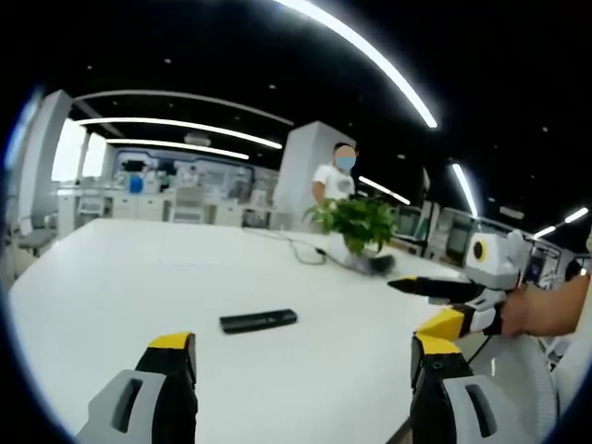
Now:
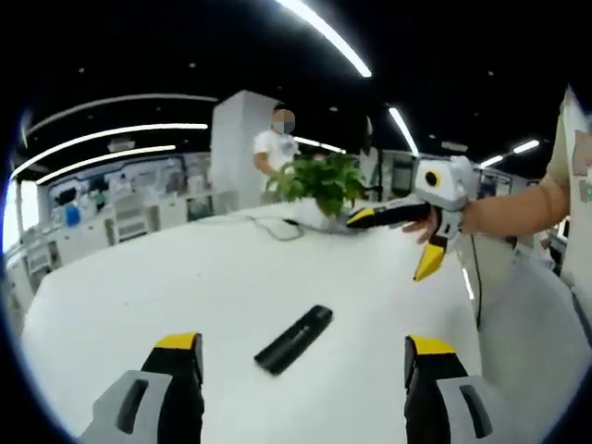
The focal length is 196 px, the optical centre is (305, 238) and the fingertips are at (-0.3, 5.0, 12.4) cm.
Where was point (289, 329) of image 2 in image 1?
[256, 314]
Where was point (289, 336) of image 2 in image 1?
[253, 317]
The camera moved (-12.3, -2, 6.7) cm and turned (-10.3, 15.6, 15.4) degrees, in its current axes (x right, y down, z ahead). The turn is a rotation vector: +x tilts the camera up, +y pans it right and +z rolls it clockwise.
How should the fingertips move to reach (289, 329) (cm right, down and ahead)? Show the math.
In image 1: (256, 314)
Lens distortion: small
With the camera's turn undone = (256, 314) rotated by (10.3, -15.6, -15.4) degrees = (218, 299)
Shift in x = 218 - 289 = -71 px
Pixels from centre = 218 - 305 = -87 px
Depth = (focal length · move right - pixels from centre · move ahead) / shift = (196 · (-12.3) - (-87) · 6.7) / (-71) = (-2410.8 - (-582.9)) / (-71) = -1827.9 / (-71) = 25.7 cm
Right of the camera ≈ -2.2 cm
Down from the camera ≈ 12.9 cm
Offset = (right, down, depth) - fingertips = (-2.2, 12.9, 25.7) - (-0.3, 5.0, 12.4) = (-1.9, 7.9, 13.3) cm
Is that point where the fingertips would close? no
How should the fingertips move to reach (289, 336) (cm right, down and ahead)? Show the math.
In image 1: (253, 317)
Lens distortion: small
With the camera's turn undone = (253, 317) rotated by (10.3, -15.6, -15.4) degrees = (216, 303)
Shift in x = 216 - 289 = -73 px
Pixels from centre = 216 - 305 = -89 px
Depth = (focal length · move right - pixels from centre · move ahead) / shift = (196 · (-12.3) - (-89) · 6.7) / (-73) = (-2410.8 - (-596.3)) / (-73) = -1814.5 / (-73) = 24.9 cm
Right of the camera ≈ -2.2 cm
Down from the camera ≈ 13.7 cm
Offset = (right, down, depth) - fingertips = (-2.2, 13.7, 24.9) - (-0.3, 5.0, 12.4) = (-1.9, 8.7, 12.5) cm
Is that point where the fingertips would close? no
